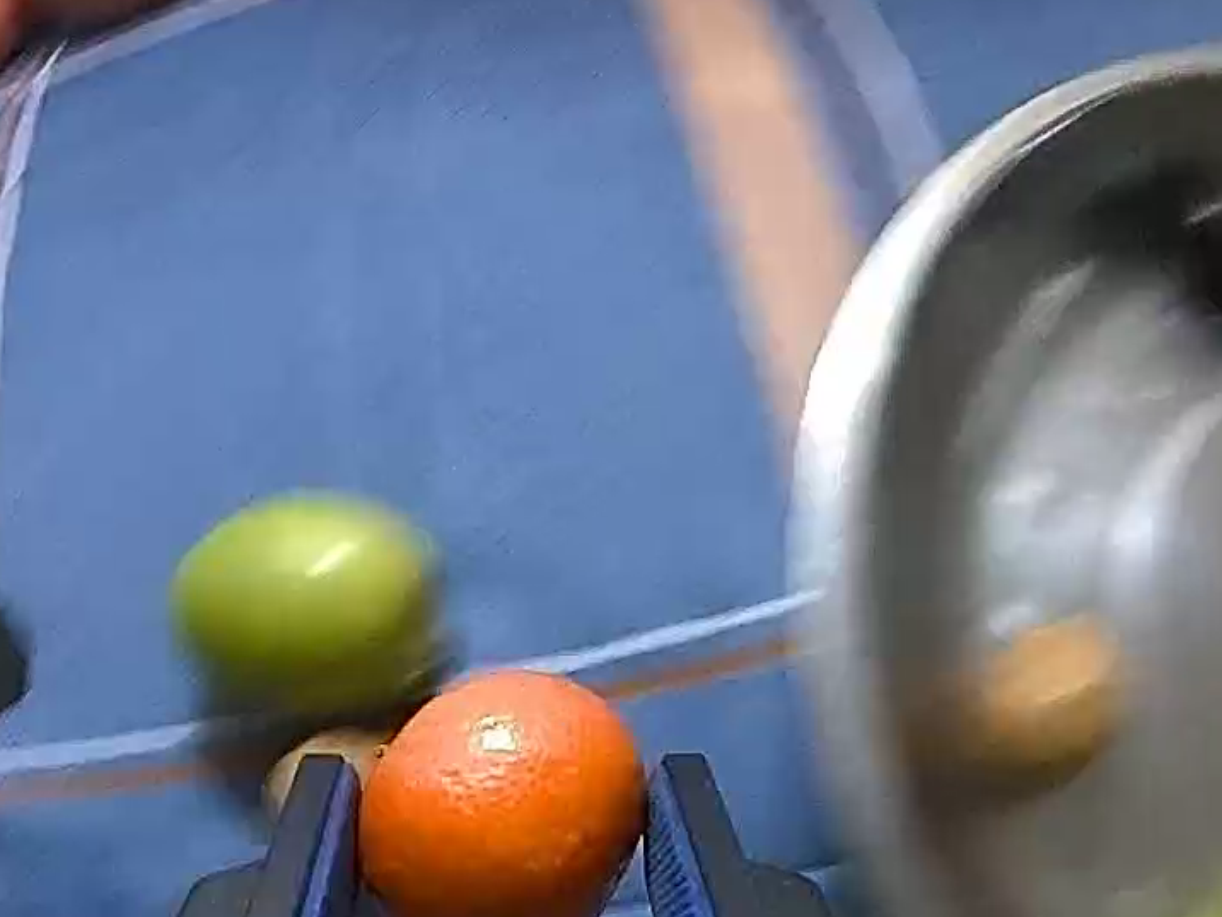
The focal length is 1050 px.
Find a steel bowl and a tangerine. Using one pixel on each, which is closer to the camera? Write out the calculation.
Steel bowl: pixel (1031, 432), depth ≈ 18.0 cm
Tangerine: pixel (500, 818), depth ≈ 10.9 cm
Depths: 10.9 < 18.0
Closer to the camera: tangerine
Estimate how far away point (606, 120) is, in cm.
23.0
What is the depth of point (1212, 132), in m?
0.171
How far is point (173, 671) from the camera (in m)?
0.208
